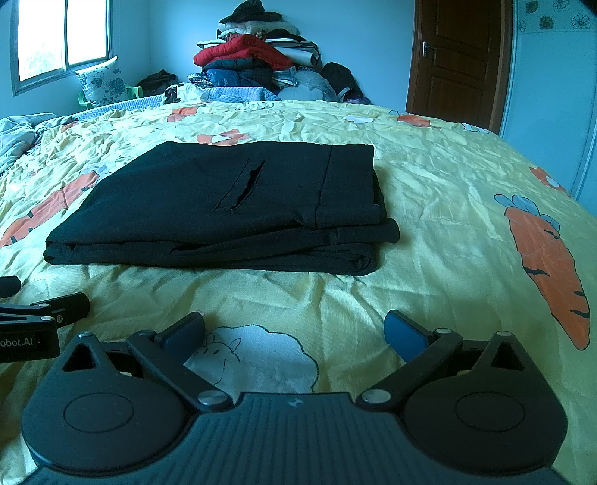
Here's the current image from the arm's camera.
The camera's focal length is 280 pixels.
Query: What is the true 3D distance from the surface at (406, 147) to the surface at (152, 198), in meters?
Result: Close to 0.336 m.
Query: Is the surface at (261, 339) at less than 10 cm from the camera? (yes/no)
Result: no
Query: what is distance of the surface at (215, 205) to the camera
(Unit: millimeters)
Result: That's 181 mm.
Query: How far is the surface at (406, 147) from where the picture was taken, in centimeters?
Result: 36.2 cm, roughly.
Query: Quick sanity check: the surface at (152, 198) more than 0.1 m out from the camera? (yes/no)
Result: yes
